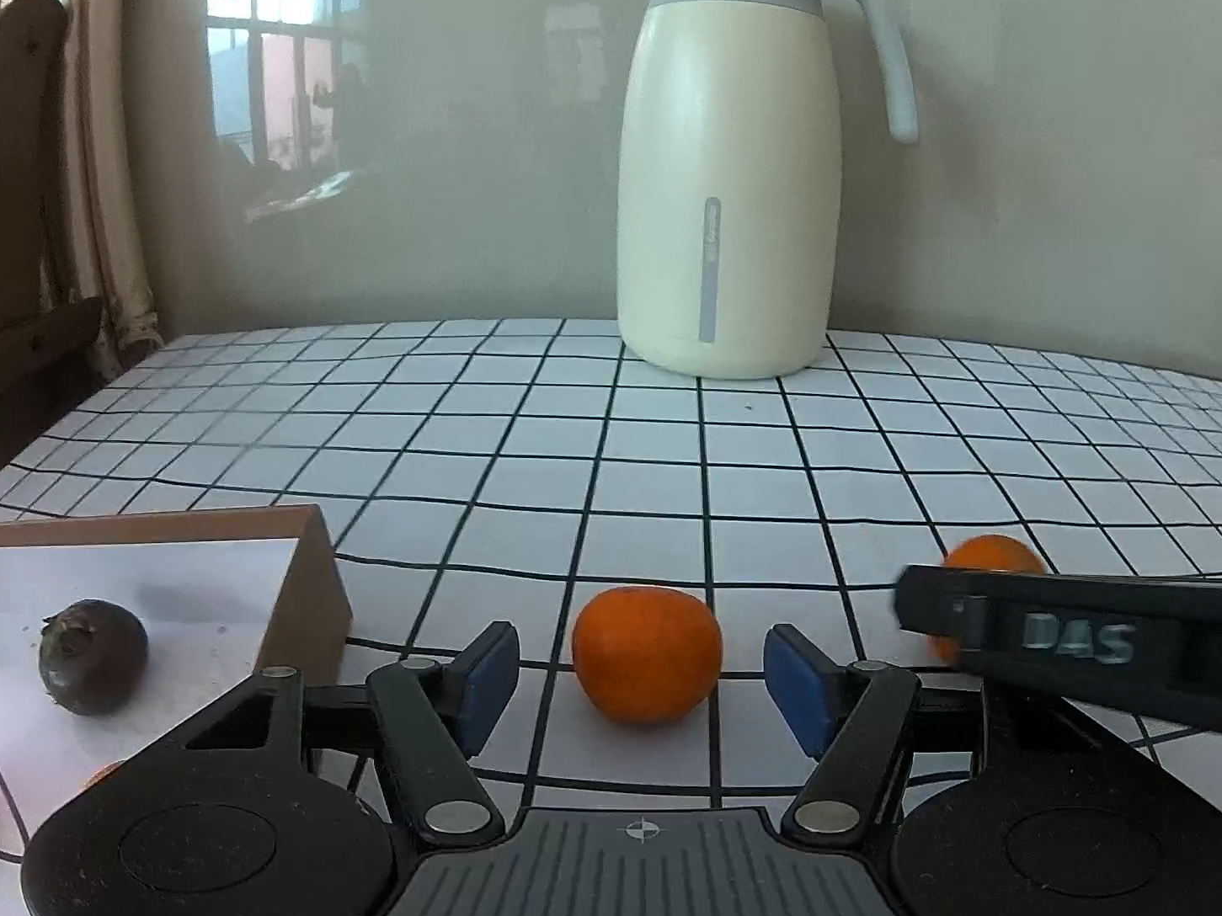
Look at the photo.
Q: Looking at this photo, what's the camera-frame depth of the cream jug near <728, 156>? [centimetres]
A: About 29.3 centimetres
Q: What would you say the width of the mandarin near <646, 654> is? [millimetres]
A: About 37 millimetres
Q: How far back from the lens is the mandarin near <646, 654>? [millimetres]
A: About 142 millimetres
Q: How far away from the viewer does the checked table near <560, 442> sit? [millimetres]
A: About 297 millimetres
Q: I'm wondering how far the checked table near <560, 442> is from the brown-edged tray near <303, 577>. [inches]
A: About 6.4 inches
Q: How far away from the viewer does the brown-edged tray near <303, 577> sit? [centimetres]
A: About 15.1 centimetres
